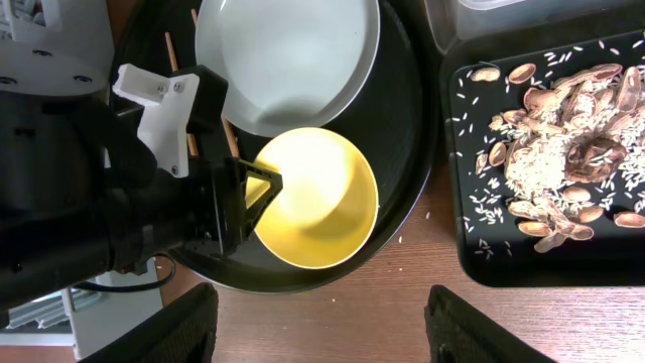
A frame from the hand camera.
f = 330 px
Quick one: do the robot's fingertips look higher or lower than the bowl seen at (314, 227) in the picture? The robot's fingertips are lower in the picture.
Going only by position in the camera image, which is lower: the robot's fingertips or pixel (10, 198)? In the camera image, the robot's fingertips appear lower than pixel (10, 198).
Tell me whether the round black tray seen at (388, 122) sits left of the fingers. No
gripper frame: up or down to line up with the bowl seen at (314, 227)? It's down.
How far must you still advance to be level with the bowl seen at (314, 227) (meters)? It's 0.204 meters.
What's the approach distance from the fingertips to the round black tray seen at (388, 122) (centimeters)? Close to 22.2 centimeters.
